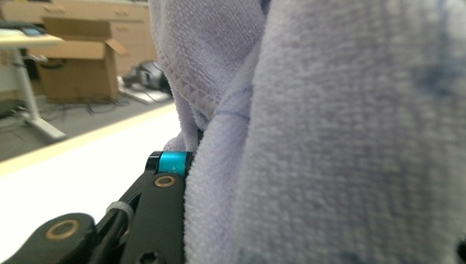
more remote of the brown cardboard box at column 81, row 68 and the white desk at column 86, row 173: The brown cardboard box.
